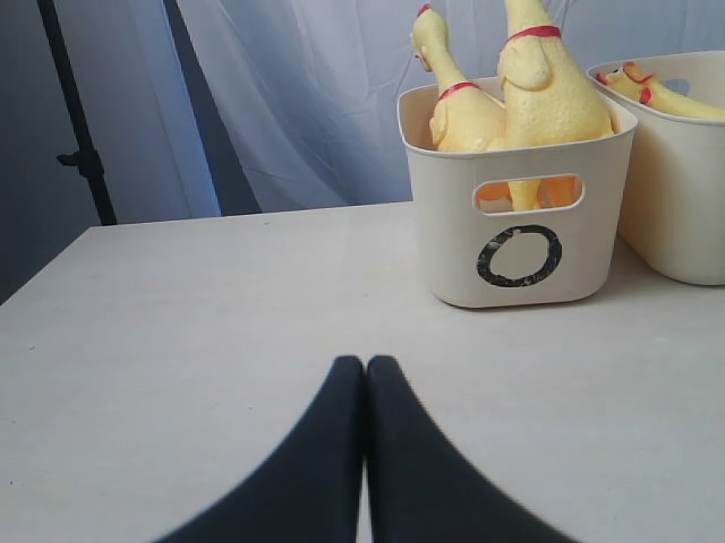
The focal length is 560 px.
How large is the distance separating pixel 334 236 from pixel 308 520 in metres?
0.574

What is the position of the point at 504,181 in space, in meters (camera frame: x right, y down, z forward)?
(0.104, -0.047, 0.405)

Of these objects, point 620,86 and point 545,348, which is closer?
point 545,348

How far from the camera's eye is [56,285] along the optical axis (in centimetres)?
60.6

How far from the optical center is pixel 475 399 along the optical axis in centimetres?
38.3

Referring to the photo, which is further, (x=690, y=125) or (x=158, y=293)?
(x=158, y=293)

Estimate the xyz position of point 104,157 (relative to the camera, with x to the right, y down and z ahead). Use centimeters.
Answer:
(-44.6, -15.4, 97.7)

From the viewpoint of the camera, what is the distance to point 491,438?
0.353m

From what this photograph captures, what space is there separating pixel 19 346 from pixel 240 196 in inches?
22.37

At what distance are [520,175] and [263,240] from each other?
1.110 feet

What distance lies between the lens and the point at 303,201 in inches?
39.79

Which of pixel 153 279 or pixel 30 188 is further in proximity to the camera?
pixel 30 188

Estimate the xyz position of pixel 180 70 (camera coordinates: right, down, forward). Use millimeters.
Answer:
(-296, -287, 919)

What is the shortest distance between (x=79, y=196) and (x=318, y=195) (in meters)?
0.382

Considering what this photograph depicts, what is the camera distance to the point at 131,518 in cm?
33.2

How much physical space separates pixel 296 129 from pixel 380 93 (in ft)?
0.568

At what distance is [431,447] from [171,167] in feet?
3.545

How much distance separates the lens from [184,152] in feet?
3.436

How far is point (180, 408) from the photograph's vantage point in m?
0.410

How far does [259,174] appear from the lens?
99.1 centimetres

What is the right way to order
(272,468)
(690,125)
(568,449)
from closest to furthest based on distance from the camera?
(272,468) < (568,449) < (690,125)

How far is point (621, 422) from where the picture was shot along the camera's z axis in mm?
352

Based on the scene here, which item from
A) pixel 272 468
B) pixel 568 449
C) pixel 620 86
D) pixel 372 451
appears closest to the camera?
pixel 272 468
